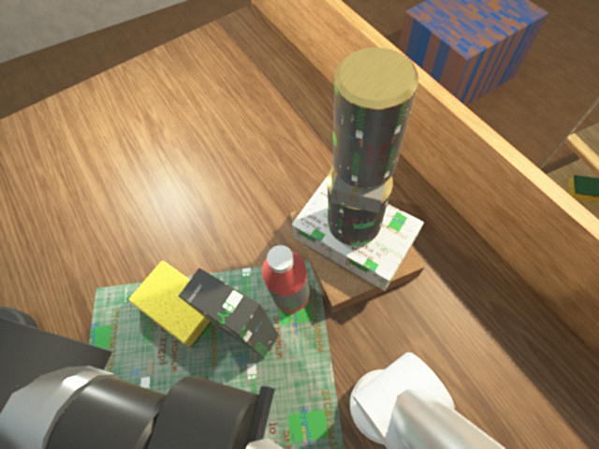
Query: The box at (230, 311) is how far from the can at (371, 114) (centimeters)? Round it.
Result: 24 cm
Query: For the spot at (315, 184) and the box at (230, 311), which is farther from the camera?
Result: the spot at (315, 184)
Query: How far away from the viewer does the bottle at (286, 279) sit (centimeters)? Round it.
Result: 46 cm
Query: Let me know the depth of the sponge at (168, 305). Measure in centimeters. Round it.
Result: 55 cm
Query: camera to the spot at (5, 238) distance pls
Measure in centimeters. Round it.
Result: 66 cm
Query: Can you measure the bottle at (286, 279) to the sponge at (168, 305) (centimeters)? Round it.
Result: 20 cm
